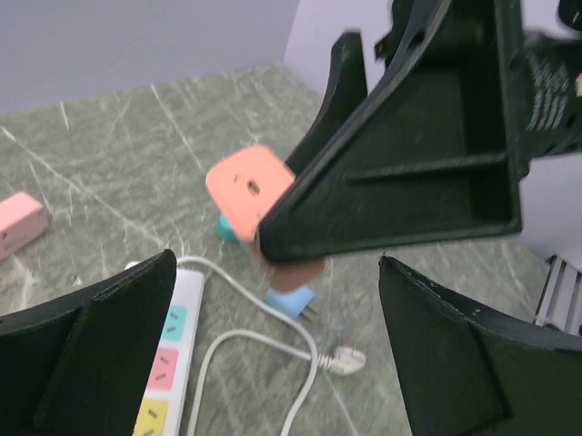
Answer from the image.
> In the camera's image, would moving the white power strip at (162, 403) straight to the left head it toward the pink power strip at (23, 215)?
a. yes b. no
a
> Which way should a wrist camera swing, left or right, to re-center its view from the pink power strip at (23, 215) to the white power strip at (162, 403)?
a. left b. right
b
